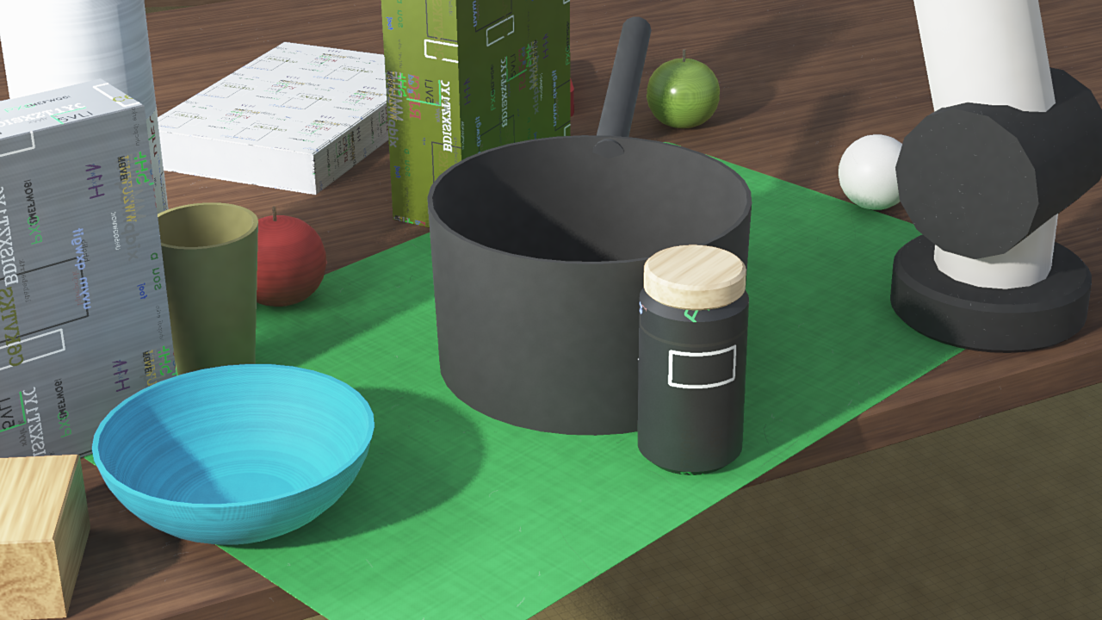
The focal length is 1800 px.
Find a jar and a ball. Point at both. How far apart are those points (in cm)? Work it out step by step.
Jar: pixel (692, 359), depth ≈ 99.4 cm
Ball: pixel (870, 171), depth ≈ 133.5 cm
Gap in the image plane ≈ 20.6 cm
Depth gap = 133.5 - 99.4 = 34.1 cm
Total distance = √(gap in the image plane² + depth gap²) = √(20.6² + 34.1²) = 39.8 cm
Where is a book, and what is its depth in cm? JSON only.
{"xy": [282, 120], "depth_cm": 145.8}
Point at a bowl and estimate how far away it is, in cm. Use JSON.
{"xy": [234, 450], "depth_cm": 104.6}
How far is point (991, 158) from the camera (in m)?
1.11
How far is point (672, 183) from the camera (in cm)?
119.1
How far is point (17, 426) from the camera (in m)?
1.02
